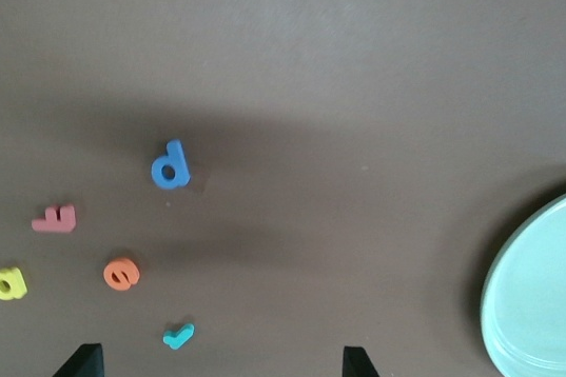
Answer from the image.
In the image from the wrist camera, what shift lines the gripper up on the blue d-shaped letter? Roughly is fine. Reply in plain English. About 5 cm to the left and 8 cm up.
how much left or right till im lined up with the blue plate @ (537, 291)
Roughly is fine. Reply in plain English. Estimate: 24 cm to the right.
Give me the range from the camera to the blue plate. Roughly is fine. Reply in plain English. Looks like 33 cm.
How much further along its pointing direction must the tool tip go to reach the level of the blue d-shaped letter? Roughly is fine. Reply in plain English. Around 14 cm to go.
